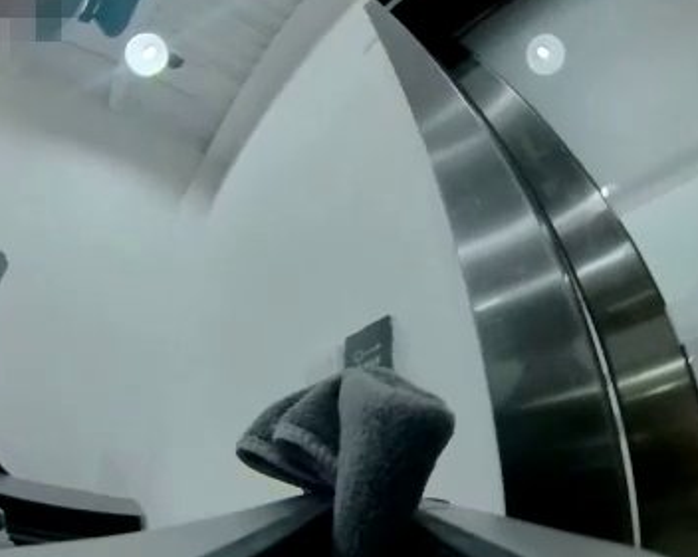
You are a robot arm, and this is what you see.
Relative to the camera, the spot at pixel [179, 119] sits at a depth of 157.9 inches.
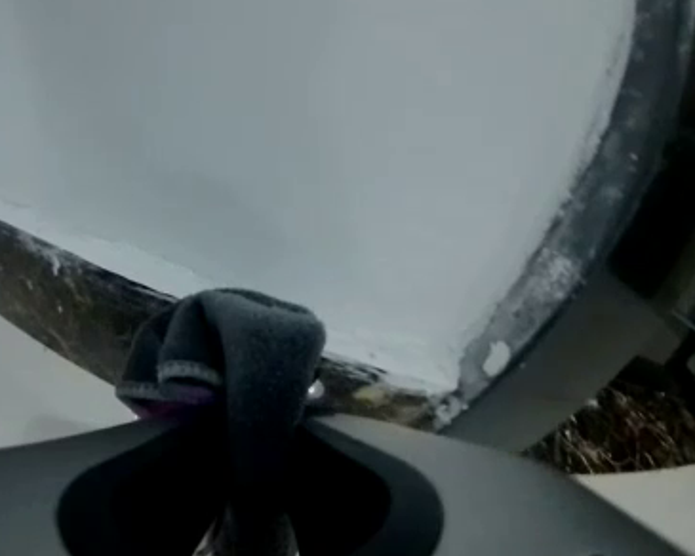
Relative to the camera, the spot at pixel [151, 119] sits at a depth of 3.9 inches.
